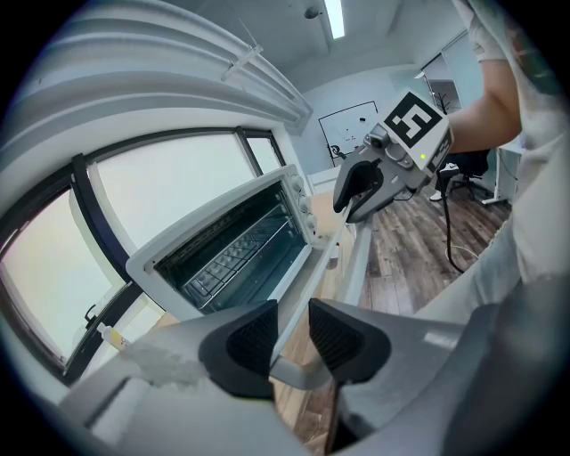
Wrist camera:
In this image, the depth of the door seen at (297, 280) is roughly 36.2 cm.
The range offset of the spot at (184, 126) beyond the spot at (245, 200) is 56.6 cm.
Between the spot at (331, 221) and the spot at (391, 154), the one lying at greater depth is the spot at (331, 221).
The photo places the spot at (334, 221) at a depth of 54.7 cm.
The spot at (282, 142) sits 218.9 cm from the camera.
